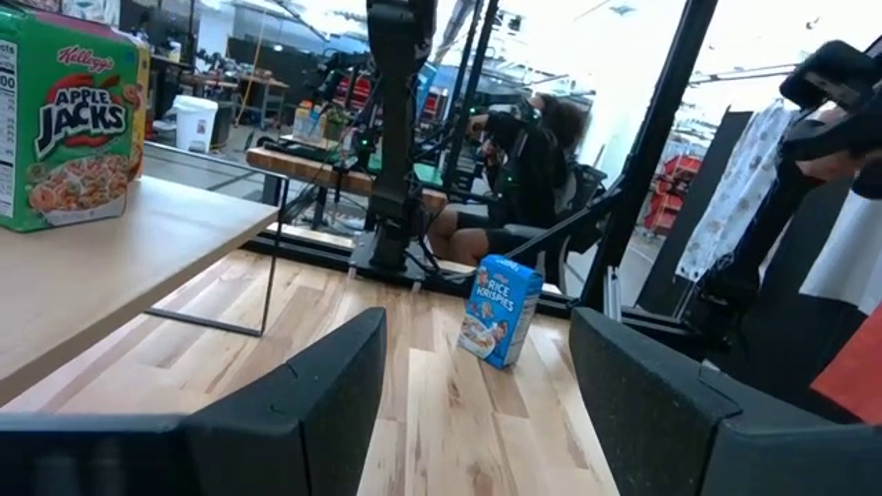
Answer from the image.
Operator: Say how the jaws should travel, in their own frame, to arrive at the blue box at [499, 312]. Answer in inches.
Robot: 2.2 in to the right, then 7.9 in down, then 15.5 in forward
